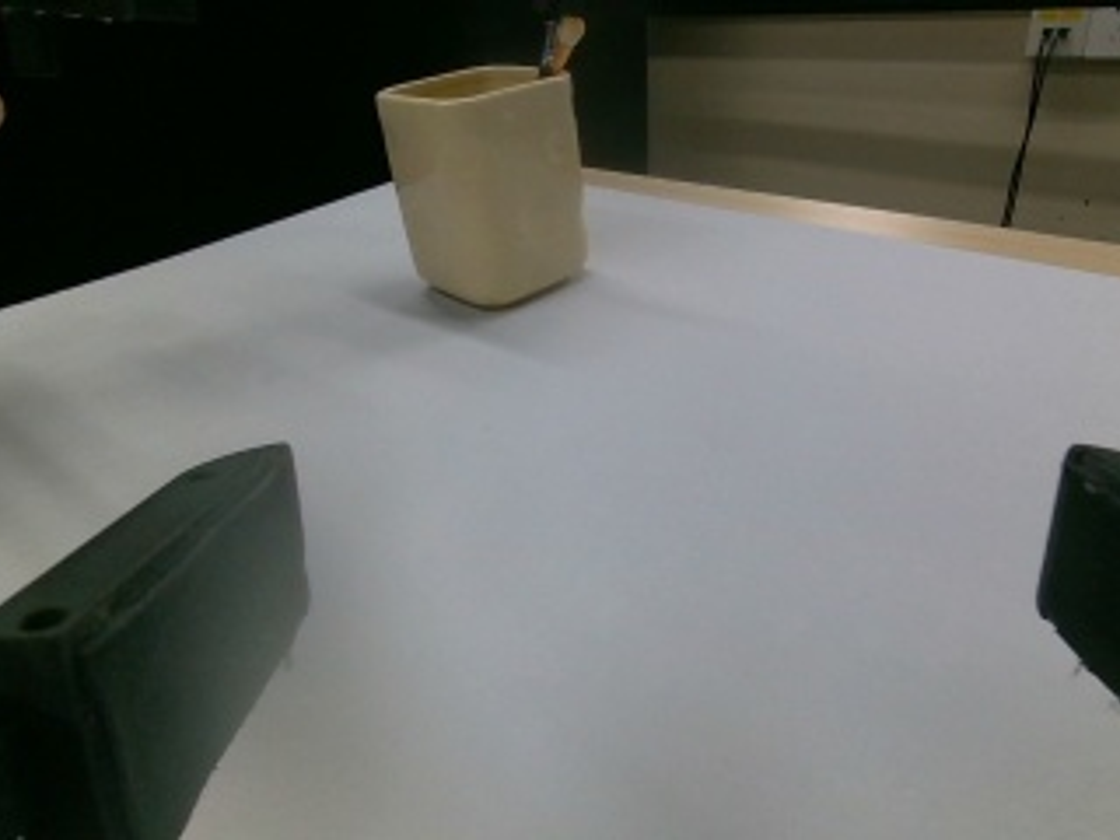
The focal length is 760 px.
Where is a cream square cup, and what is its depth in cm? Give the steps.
Pixel: (488, 180)
Edges: (405, 206), (579, 167)
Size in pixels = sqrt((579 - 405)**2 + (206 - 167)**2) = 178 px
True size ~ 9.5 cm
Distance = focal length * true size / size in pixels = 760 * 9.5 / 178 = 40.6 cm
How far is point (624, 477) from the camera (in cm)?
28.0
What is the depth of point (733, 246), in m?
0.460
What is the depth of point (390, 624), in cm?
23.1
